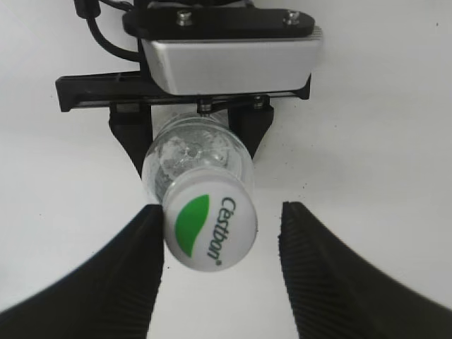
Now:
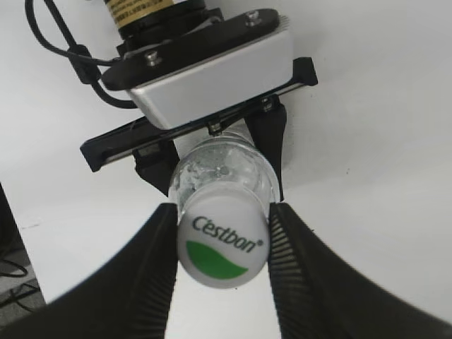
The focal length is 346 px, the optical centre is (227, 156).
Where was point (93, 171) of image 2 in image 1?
[62, 110]
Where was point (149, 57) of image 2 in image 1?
[181, 16]
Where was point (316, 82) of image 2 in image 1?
[307, 98]
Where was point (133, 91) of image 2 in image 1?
[153, 44]
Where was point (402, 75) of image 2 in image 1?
[379, 117]
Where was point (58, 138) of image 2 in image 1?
[26, 62]
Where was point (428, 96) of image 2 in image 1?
[393, 143]
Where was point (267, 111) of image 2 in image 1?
[256, 108]
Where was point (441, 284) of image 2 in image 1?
hidden
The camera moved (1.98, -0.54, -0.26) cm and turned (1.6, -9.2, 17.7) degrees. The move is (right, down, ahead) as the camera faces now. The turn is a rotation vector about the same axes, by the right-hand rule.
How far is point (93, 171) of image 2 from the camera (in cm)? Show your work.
Match in image 1: (62, 110)
Lens distortion: small
Corrected for the turn = (62, 110) rotated by (-1.6, 9.2, -17.7) degrees = (121, 163)
Parallax in x = 121 - 93 = 28 px
Pixels from centre = 121 - 227 = -106 px
Depth = (focal length · move right - pixels from centre · move ahead) / parallax = (346 · 1.98 - (-106) · (-0.26)) / 28 = (685.08 - 27.56) / 28 = 657.52 / 28 = 23.5 cm
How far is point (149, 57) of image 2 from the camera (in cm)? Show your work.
Match in image 1: (181, 16)
Lens distortion: small
Corrected for the turn = (181, 16) rotated by (-1.6, 9.2, -17.7) degrees = (198, 41)
Parallax in x = 198 - 149 = 49 px
Pixels from centre = 198 - 227 = -29 px
Depth = (focal length · move right - pixels from centre · move ahead) / parallax = (346 · 1.98 - (-29) · (-0.26)) / 49 = (685.08 - 7.54) / 49 = 677.54 / 49 = 13.8 cm
